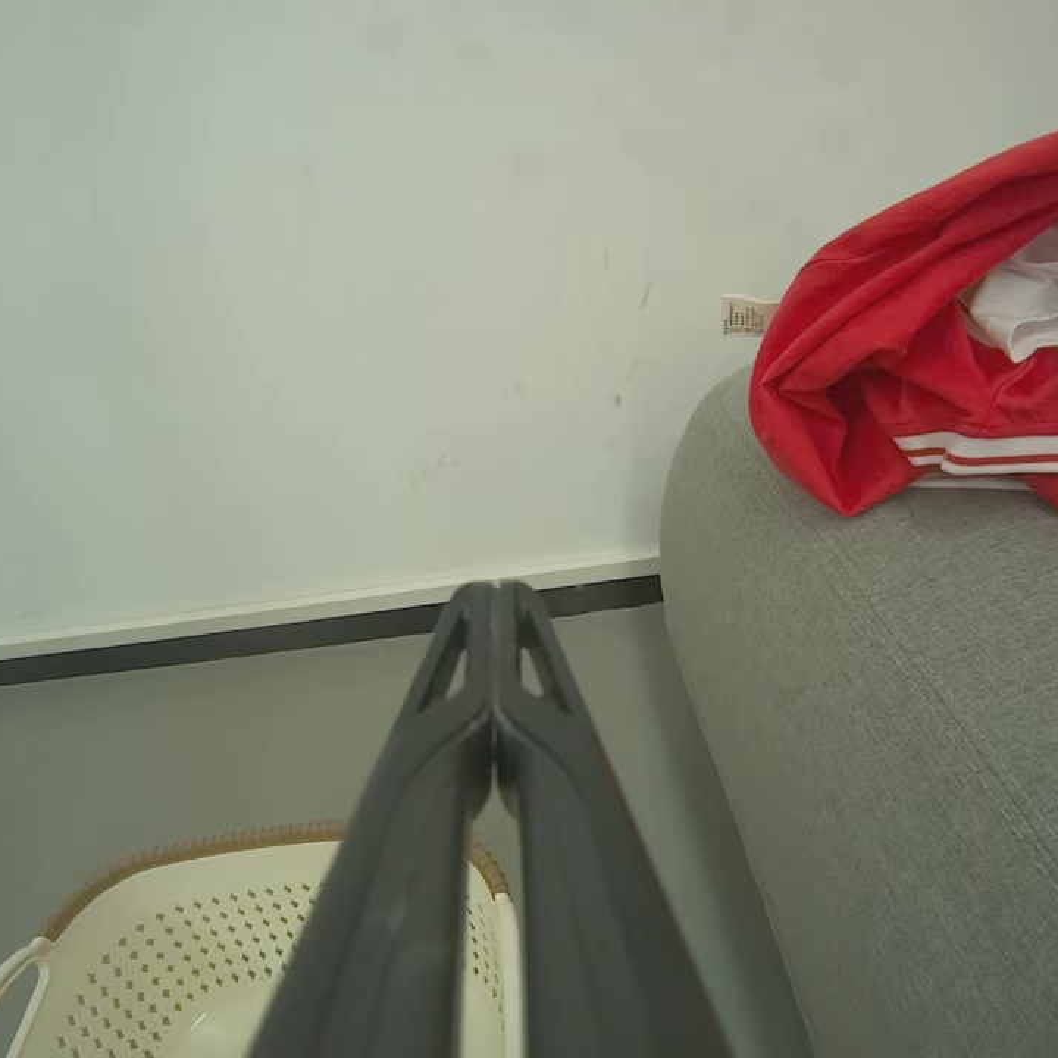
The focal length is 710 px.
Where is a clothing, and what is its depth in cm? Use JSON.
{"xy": [1013, 347], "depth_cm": 28.8}
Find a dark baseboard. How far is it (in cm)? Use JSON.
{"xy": [575, 600], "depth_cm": 81.2}
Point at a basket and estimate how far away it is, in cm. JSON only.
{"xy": [157, 957], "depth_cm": 49.7}
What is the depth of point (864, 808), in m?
0.294
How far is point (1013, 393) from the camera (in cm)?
28.0
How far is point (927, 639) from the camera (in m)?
0.290
